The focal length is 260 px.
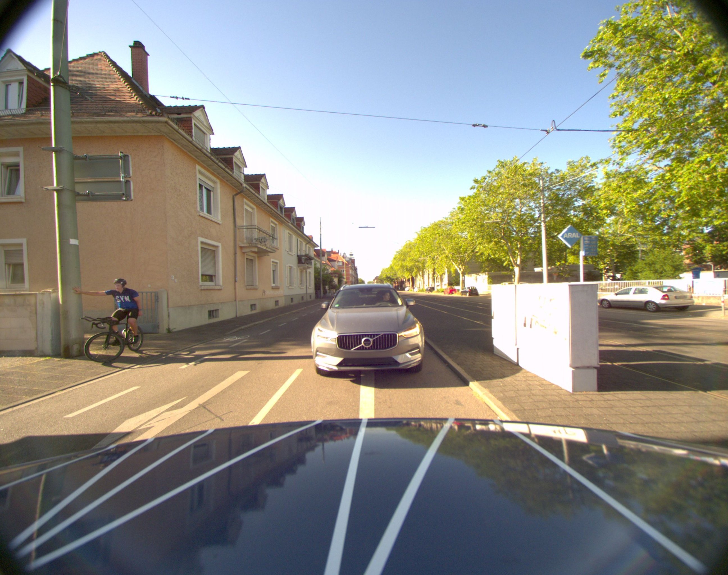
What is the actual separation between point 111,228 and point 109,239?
41cm

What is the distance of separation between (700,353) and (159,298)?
1468 centimetres

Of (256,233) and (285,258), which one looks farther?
(285,258)

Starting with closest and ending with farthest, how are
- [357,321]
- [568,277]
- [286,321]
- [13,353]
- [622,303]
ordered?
[357,321] → [13,353] → [286,321] → [622,303] → [568,277]

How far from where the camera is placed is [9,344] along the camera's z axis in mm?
5810

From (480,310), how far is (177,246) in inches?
598

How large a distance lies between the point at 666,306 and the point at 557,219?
15214 millimetres

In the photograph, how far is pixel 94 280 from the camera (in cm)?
912

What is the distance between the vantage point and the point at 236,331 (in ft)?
34.0

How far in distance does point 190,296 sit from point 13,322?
189 inches

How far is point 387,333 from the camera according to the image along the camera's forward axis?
4.02m

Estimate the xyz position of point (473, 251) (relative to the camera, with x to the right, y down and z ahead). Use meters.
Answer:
(17.03, -6.11, 40.17)

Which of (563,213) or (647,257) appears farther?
(563,213)

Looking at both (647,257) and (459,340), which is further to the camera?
(647,257)

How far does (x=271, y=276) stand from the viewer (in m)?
19.3

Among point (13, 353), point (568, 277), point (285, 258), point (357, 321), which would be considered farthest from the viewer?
point (568, 277)

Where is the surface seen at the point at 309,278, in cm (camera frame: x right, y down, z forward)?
(-691, -144, 3128)

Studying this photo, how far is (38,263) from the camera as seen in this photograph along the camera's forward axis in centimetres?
926

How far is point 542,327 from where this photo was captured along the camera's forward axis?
3671 millimetres

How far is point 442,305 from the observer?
799 inches

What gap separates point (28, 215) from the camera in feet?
30.2

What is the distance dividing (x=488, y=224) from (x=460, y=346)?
81.6 ft

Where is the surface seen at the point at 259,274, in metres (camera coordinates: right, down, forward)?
(-7.13, -1.06, 17.29)
